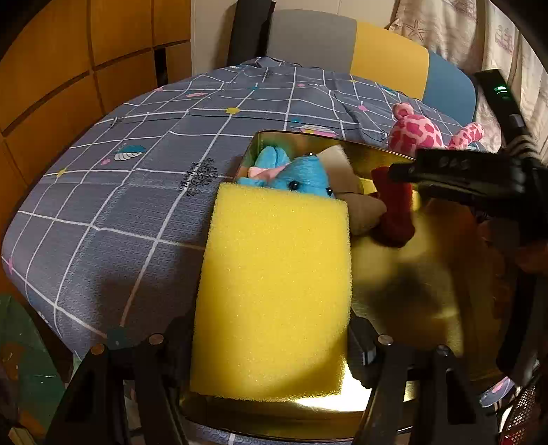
Estimate the camera's range to the yellow sponge at (274, 291). [cm]
Answer: 8.5
How far away from the viewer does the spot at (227, 341) sit in cm?
Answer: 7.4
Looking at this photo, is the bench at (135, 203) or the spot at (94, 252) farther from where the picture was taken?
Answer: bench at (135, 203)
Ranking the spot at (334, 79) and the spot at (137, 137) by distance from the camera, which comes out farther?
Answer: spot at (334, 79)
Find the depth of the spot at (287, 65). [cm]
Answer: 73.7
Report the depth value at the spot at (322, 85). [cm]
Answer: 59.2
Is the spot at (185, 328) at less than 10 cm from the camera?
Answer: Yes.
